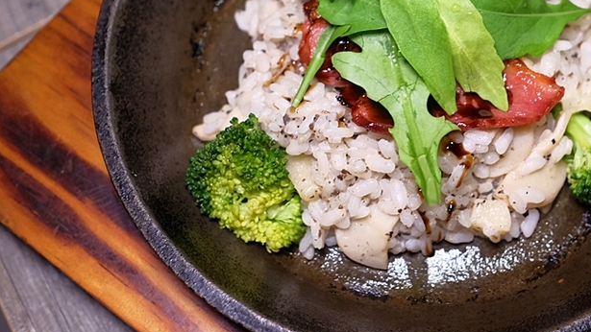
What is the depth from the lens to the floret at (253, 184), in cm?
24.0
